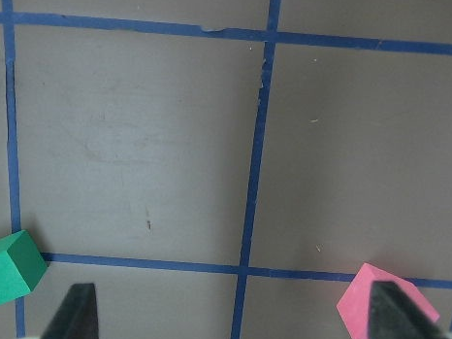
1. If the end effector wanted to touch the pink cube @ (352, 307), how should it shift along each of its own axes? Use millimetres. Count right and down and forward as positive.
[136, 148, 276]
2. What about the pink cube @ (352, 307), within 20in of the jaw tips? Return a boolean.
true
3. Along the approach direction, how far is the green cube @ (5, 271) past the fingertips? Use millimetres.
249
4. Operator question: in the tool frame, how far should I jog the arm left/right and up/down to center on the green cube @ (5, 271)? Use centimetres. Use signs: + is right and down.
[-20.1, 10.2]
